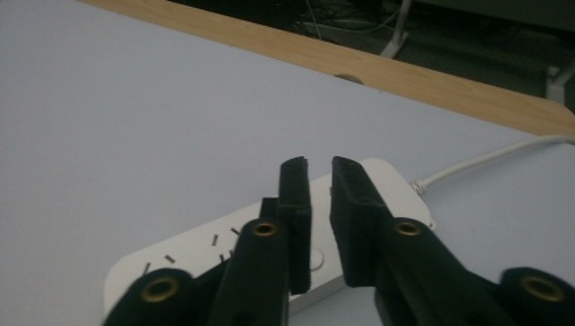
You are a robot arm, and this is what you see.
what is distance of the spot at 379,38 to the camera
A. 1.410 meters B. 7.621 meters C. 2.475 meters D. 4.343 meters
A

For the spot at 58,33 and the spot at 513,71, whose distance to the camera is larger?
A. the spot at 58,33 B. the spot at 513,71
B

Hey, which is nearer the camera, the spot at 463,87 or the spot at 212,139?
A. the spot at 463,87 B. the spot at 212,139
B

